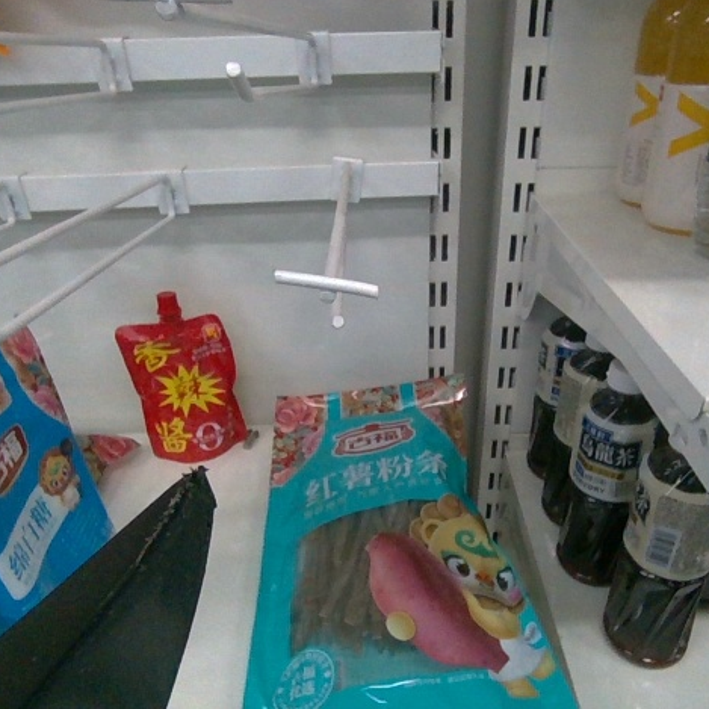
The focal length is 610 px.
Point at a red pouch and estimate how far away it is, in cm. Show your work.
Position in the image: (182, 380)
Edges: (137, 392), (234, 359)
Span in the image = √((234 - 137)² + (392 - 359)²) = 102 px
Physical span ≈ 9.4 cm
Distance from the camera = focal length × physical span / span in the image = 610 × 9.4 / 102 = 56.2 cm
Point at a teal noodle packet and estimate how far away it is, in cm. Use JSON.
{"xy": [405, 575], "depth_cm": 41.6}
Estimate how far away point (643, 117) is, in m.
0.465
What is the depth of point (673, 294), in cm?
35.7
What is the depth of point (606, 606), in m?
0.479
